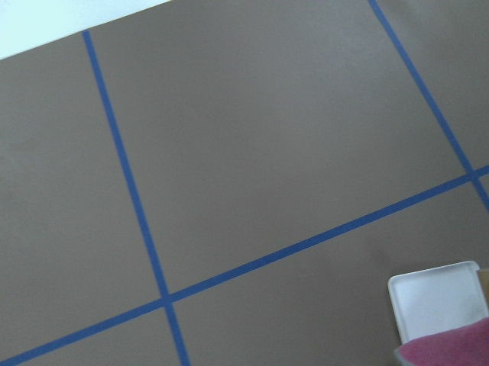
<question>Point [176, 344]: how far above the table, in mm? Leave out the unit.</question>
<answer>0</answer>
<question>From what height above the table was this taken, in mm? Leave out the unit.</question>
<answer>432</answer>
